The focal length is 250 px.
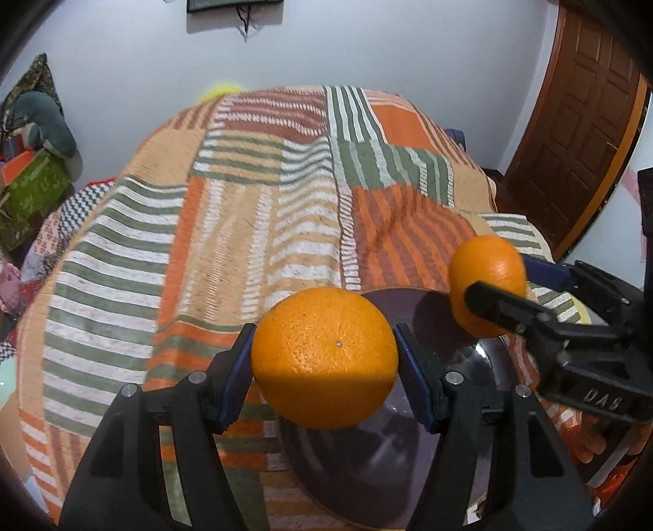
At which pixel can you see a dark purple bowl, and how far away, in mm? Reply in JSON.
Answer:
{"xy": [367, 470], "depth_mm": 122}

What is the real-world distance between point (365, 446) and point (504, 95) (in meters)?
2.079

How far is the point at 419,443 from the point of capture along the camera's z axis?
13.6 centimetres

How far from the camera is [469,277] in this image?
125 millimetres

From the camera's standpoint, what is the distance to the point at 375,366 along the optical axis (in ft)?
0.283

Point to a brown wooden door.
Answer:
[580,118]

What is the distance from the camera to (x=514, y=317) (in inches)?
3.50

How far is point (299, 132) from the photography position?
1.229 ft

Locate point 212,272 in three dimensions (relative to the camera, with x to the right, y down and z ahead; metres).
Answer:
(-0.105, 0.008, 0.212)

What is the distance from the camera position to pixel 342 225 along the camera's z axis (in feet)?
0.849

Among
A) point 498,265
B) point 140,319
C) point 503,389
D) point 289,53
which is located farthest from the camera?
point 289,53

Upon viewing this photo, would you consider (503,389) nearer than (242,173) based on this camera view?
Yes

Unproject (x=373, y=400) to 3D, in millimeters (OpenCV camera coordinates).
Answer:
(18, 53, 87)

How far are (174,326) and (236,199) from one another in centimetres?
17.0

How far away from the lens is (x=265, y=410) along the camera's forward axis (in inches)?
5.71

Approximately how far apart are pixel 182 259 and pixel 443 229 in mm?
296

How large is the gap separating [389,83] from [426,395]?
4.639ft

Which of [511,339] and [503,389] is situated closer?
[503,389]

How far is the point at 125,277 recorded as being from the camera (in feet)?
0.607
